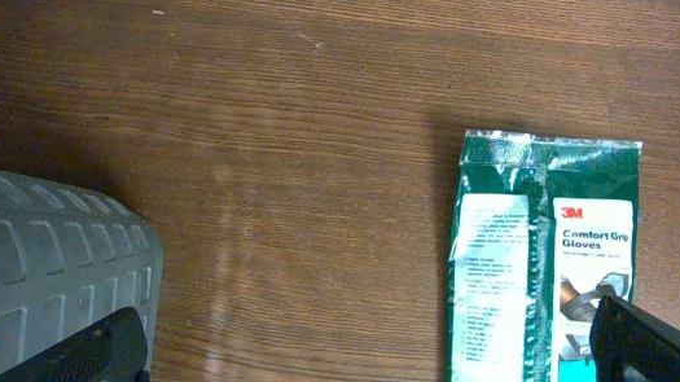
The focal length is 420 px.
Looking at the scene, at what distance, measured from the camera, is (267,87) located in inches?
12.66

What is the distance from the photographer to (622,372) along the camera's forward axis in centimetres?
7.6

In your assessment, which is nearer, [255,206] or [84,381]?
[84,381]

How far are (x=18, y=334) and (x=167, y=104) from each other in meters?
0.207

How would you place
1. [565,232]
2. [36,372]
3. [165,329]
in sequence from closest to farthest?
[36,372], [565,232], [165,329]

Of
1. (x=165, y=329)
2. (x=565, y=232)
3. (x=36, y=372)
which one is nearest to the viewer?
(x=36, y=372)

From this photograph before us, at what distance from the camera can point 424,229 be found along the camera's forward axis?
1.019 ft

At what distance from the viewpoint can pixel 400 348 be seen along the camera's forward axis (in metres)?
0.309

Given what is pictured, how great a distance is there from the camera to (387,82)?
12.45 inches

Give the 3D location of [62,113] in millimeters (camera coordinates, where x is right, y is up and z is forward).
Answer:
(-214, 60, 330)

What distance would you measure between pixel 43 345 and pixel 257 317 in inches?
6.29

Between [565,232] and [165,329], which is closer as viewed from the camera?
[565,232]

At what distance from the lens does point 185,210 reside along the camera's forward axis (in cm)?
32.2

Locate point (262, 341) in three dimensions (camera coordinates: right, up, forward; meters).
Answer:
(-0.057, -0.111, 0.315)

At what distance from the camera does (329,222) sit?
0.315 meters

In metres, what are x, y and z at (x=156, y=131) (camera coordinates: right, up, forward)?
(-0.140, 0.046, 0.325)

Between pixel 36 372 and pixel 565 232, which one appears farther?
pixel 565 232

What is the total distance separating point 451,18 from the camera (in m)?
0.315

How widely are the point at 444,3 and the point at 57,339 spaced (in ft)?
1.039

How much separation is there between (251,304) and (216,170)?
4.09 inches

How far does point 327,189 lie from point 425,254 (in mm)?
87

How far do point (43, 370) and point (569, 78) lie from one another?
1.133ft

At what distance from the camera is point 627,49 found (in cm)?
30.7
